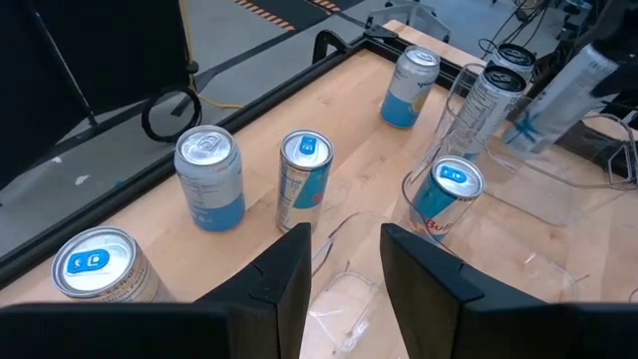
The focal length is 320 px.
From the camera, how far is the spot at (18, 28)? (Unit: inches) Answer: 46.6in.
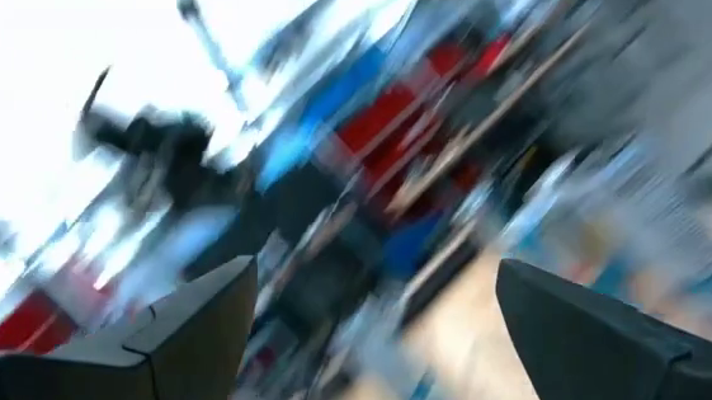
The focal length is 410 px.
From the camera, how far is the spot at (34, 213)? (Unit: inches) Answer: 102.2in.
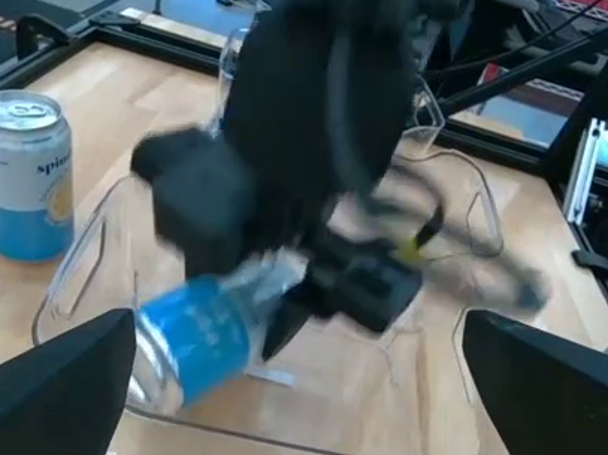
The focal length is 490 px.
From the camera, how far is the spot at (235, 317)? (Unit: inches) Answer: 10.0in.
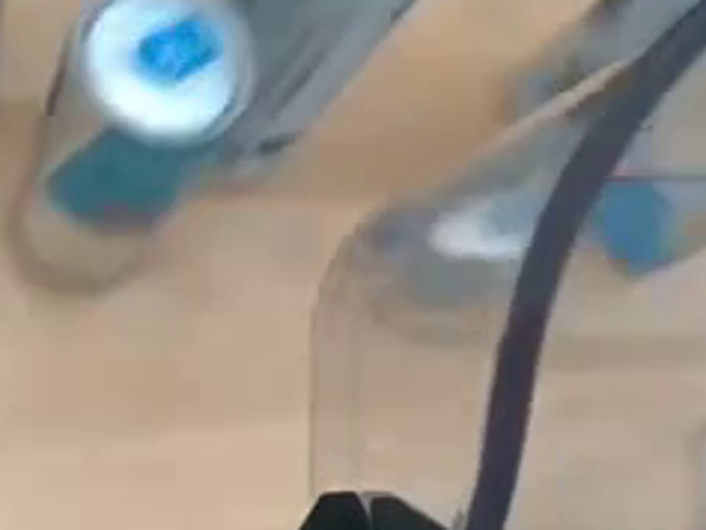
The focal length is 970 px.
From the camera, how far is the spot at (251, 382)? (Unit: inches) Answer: 15.5in.
